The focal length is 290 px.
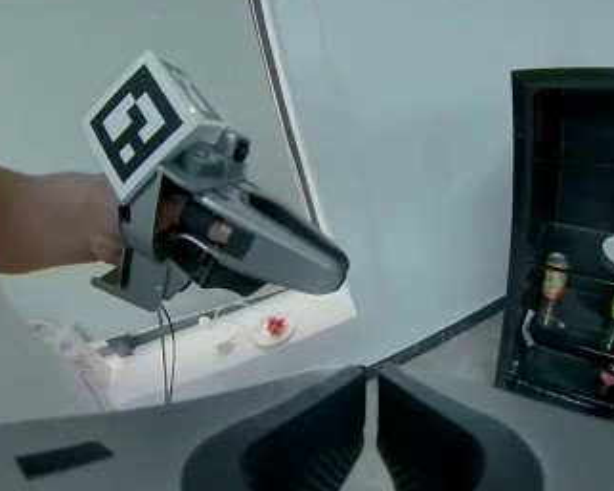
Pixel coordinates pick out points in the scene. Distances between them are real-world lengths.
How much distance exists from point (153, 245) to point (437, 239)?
84.8 cm

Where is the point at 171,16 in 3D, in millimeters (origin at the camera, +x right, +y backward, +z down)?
(-398, -646, -595)

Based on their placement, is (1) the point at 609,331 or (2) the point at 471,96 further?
(2) the point at 471,96

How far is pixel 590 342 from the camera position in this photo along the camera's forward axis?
52.7 centimetres

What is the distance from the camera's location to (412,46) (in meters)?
0.621

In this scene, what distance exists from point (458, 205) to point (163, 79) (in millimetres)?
881

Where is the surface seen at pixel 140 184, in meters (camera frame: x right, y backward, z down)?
(-0.093, -0.156, -0.032)

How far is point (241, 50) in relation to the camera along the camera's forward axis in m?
0.714

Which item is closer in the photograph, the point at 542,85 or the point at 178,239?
the point at 178,239

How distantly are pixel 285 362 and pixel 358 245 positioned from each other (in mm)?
442

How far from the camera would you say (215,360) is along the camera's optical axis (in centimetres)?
91.9

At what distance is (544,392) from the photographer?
62.5cm

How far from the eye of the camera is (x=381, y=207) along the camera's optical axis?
0.776 m

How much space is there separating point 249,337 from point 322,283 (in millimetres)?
831

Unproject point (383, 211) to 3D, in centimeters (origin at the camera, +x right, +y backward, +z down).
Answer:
(21.1, -78.2, -9.7)

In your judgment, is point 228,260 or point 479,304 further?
point 479,304

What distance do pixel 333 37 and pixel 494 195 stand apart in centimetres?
72.2

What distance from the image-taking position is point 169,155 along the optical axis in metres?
0.154

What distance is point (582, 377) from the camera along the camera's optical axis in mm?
537

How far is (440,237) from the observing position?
0.855 metres

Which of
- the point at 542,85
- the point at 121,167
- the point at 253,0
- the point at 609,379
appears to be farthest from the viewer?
the point at 253,0

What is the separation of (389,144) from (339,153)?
140 millimetres

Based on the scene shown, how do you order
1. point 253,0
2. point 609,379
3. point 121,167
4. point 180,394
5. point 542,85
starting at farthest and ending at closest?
1. point 180,394
2. point 253,0
3. point 609,379
4. point 542,85
5. point 121,167
